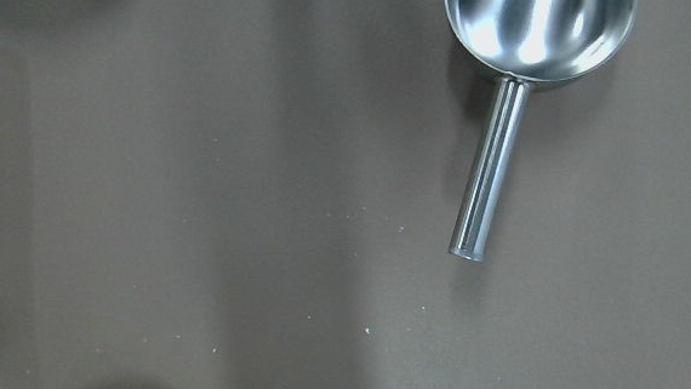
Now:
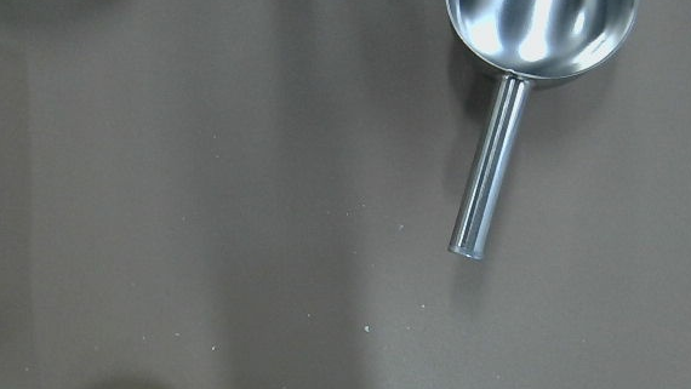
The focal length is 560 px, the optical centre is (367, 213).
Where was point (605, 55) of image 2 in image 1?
[604, 57]
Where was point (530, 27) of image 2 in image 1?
[529, 29]
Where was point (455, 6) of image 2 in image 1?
[454, 9]
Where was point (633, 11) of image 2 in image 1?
[632, 13]
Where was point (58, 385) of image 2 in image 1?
[60, 388]
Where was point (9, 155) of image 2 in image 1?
[10, 158]
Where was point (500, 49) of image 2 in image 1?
[499, 51]
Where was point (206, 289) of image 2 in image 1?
[207, 291]
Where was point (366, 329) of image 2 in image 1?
[367, 330]
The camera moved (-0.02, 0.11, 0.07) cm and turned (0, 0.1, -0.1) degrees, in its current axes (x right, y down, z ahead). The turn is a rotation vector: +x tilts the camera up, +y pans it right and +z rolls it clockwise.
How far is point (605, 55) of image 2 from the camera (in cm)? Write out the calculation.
In image 1: (604, 57)
Lens distortion: small
With the camera's turn undone = (604, 57) rotated by (0, -0.1, 0.1) degrees = (603, 58)
Parallax in y = 58 - 55 = 3 px, too small to triangulate
Estimated depth ≈ 28.2 cm
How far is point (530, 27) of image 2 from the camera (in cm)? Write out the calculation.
In image 1: (529, 29)
Lens distortion: small
With the camera's turn undone = (529, 29) rotated by (0, -0.1, 0.1) degrees = (528, 29)
Parallax in x = 528 - 530 = -2 px, too small to triangulate
Estimated depth ≈ 30.7 cm
